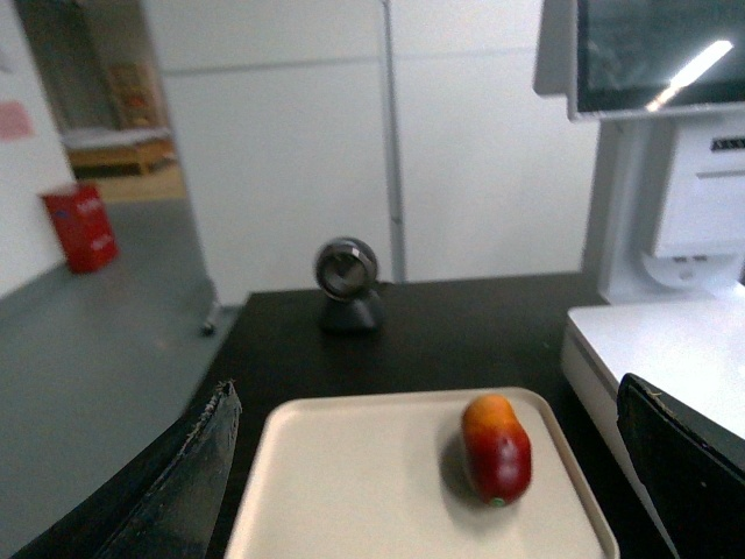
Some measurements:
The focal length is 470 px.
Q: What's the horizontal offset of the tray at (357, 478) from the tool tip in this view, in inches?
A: left by 1.3 inches
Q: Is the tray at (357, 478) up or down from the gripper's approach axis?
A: down
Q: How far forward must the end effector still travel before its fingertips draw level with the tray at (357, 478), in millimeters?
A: 220 millimeters
